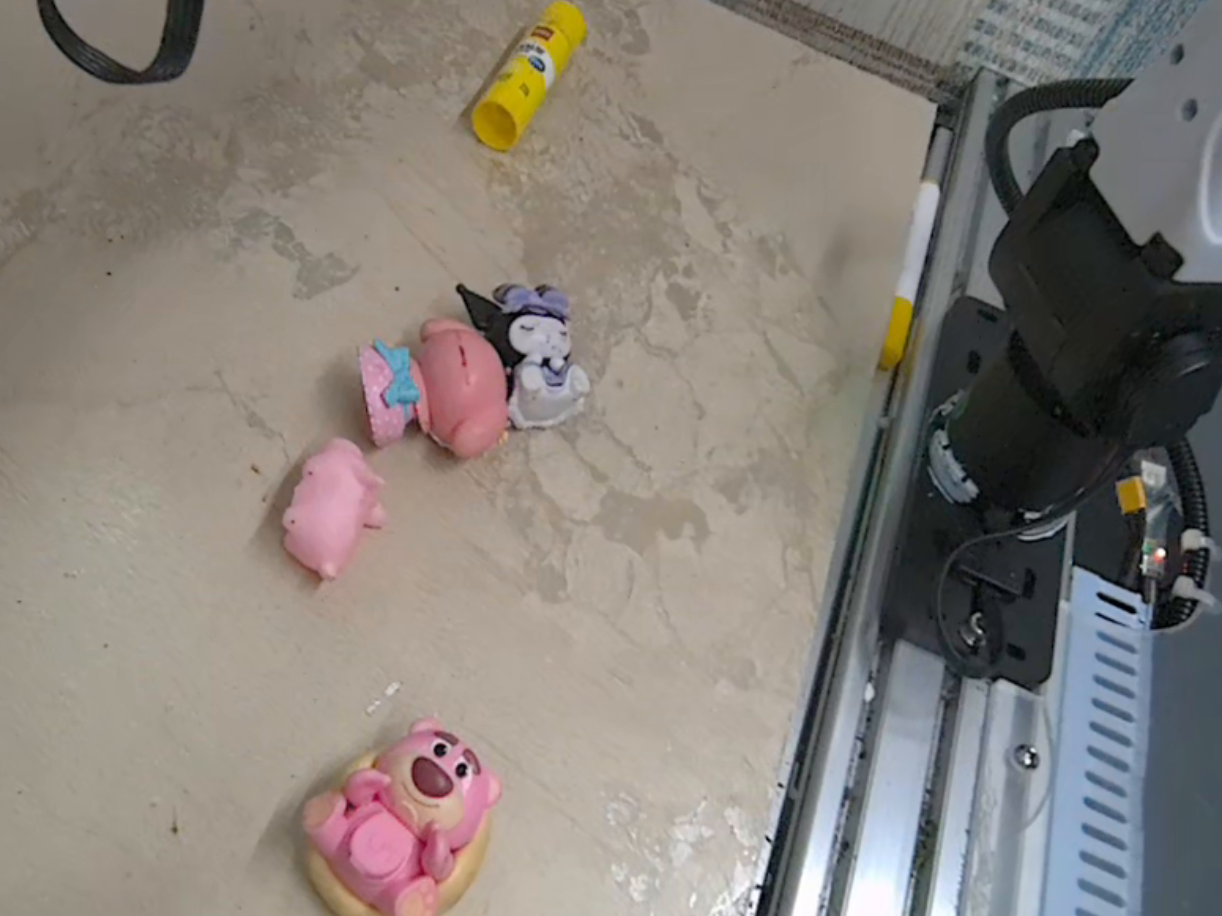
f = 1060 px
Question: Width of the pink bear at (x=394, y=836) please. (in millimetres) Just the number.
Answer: 62

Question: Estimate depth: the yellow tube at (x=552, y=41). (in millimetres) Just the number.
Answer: 544

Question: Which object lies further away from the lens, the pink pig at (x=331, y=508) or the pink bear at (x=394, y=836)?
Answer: pink pig

